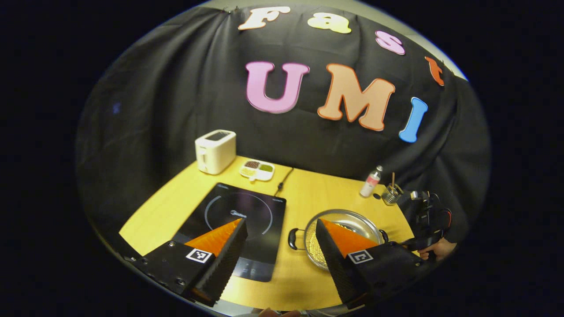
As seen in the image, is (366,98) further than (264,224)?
Yes

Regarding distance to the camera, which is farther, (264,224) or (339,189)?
(339,189)

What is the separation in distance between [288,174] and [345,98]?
486 millimetres

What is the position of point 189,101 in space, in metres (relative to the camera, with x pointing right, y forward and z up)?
(-0.490, 0.563, 0.357)

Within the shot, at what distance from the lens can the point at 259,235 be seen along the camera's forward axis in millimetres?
317

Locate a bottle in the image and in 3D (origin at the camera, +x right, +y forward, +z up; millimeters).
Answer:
(371, 181), at (408, 549, -108)

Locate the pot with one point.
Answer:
[363, 228]

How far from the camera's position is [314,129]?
621 millimetres

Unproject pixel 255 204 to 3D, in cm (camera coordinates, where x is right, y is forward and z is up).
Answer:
(-8.4, 41.7, -15.7)

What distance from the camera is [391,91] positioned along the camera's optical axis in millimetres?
438

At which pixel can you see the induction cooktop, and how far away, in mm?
(258, 244), 291 mm

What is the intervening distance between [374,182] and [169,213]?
2.727 ft

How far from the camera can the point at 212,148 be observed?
510 mm

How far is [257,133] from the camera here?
67.1cm

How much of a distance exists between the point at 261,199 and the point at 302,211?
159mm

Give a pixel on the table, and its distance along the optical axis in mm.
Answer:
(326, 193), 593 mm

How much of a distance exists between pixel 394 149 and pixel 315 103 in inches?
20.31

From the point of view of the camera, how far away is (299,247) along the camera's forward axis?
33.4cm

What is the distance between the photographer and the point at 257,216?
376 mm

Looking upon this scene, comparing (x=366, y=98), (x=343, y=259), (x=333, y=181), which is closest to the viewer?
(x=343, y=259)

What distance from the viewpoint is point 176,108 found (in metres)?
0.521

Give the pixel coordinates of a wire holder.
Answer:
(390,194)

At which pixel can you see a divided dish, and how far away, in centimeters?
(257, 170), 66.4 centimeters
